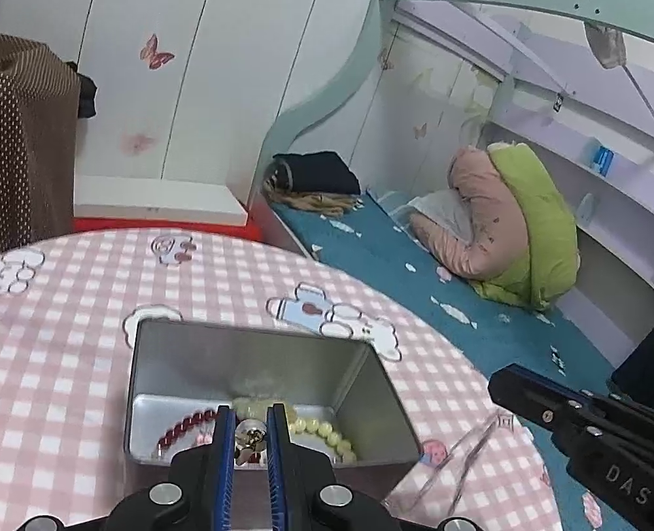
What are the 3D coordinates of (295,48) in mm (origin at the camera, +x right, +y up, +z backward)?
(-87, 869, -1444)

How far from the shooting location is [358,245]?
4.535 feet

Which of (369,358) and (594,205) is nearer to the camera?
(369,358)

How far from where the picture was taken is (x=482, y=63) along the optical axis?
5.872 ft

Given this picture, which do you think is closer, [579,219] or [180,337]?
[180,337]

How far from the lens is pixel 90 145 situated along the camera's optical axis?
128.1cm

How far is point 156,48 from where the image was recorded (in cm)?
121.9

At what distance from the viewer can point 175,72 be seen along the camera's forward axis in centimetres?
130.2

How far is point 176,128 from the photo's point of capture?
1.416 meters

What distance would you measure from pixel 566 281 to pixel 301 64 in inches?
51.97

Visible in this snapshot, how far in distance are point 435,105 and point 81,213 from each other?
64.09 inches

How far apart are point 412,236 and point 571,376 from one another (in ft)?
2.787

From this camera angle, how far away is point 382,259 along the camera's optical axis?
1355mm

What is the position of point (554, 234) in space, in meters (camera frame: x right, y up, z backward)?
(0.877, 0.141, -1.372)

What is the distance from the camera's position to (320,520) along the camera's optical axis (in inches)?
2.71

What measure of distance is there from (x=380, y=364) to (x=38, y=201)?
798 mm

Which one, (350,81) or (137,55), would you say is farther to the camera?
(350,81)

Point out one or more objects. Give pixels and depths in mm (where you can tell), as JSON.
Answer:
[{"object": "metal tin", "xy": [373, 395], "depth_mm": 246}, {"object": "small gold trinket", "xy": [250, 439]}, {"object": "pink checked table", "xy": [43, 415], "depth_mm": 188}, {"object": "silver chain", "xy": [471, 457]}]
